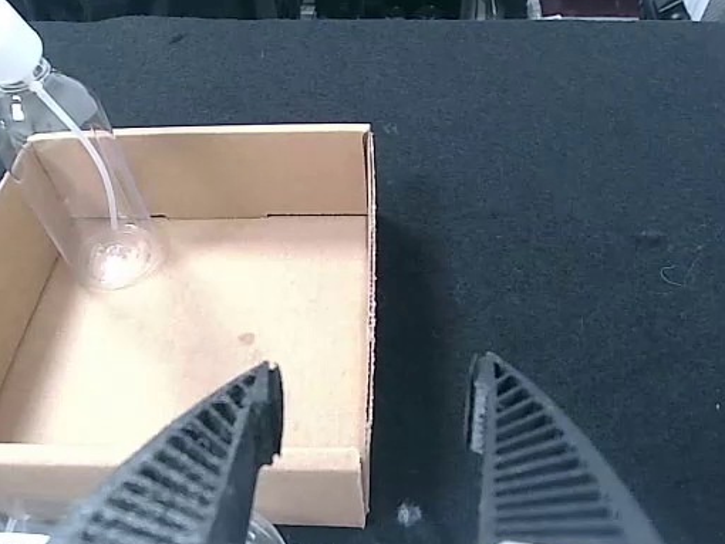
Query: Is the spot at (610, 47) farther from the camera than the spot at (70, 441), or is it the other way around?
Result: the spot at (610, 47)
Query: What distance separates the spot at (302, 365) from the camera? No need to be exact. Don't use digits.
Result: twenty-four centimetres
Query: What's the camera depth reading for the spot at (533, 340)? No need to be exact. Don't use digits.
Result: twenty-five centimetres
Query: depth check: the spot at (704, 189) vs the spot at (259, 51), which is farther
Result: the spot at (259, 51)
